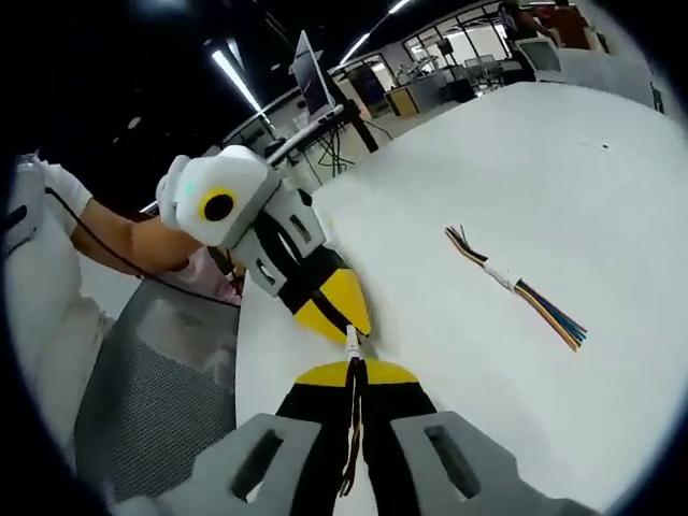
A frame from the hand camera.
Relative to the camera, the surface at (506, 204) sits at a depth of 187 millimeters.
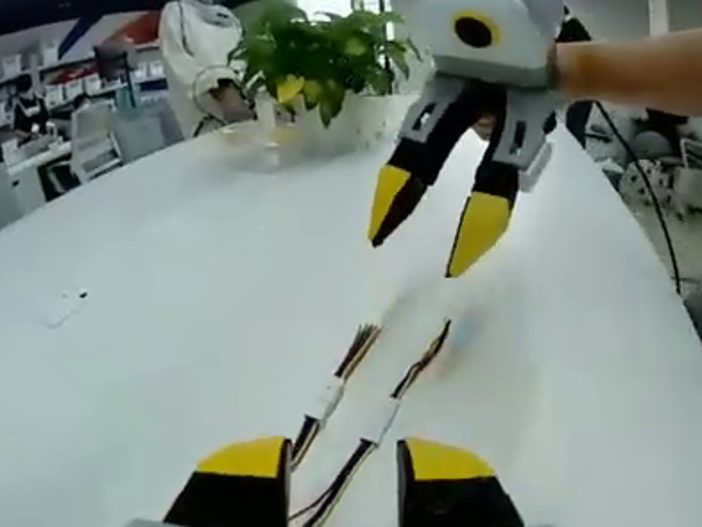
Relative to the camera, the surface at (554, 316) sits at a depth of 269 millimeters.
